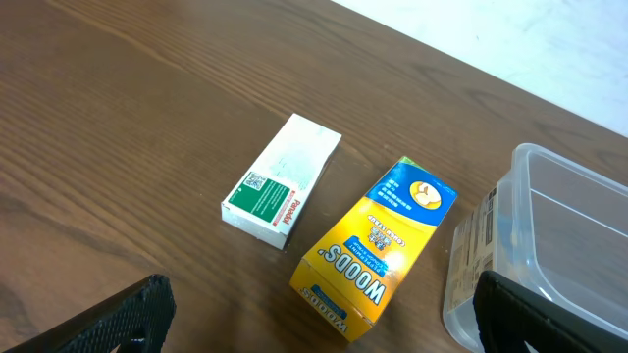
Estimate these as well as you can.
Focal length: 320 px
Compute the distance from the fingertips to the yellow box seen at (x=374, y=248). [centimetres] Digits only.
12.1
